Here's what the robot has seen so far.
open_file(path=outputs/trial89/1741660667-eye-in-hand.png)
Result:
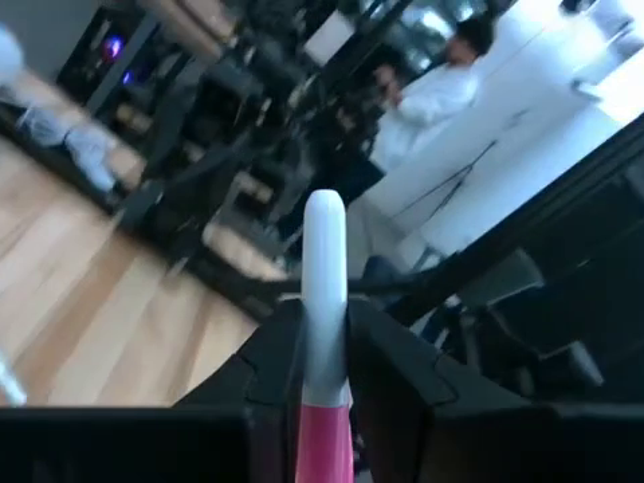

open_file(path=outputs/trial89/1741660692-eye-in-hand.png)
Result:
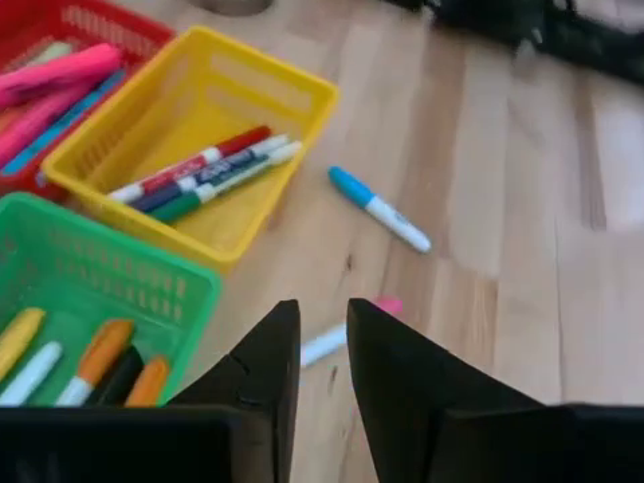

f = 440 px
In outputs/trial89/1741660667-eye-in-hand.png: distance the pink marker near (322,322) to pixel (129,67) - 2.22 metres
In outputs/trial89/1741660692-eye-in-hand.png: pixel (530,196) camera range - 0.36 metres
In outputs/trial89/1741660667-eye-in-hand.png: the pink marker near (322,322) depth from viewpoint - 0.10 metres
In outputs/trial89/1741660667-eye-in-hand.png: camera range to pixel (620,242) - 2.29 metres
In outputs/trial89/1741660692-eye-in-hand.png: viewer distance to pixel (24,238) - 0.21 metres
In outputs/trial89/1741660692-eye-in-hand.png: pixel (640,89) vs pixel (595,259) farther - pixel (640,89)
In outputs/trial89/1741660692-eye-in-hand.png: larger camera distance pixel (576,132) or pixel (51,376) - pixel (576,132)
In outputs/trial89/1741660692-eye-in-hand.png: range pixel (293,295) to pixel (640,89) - 0.45 metres
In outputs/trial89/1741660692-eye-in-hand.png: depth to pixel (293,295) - 0.27 metres
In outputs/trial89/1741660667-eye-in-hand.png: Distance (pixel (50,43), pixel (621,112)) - 4.07 metres
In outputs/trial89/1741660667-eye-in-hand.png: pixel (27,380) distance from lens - 0.36 metres
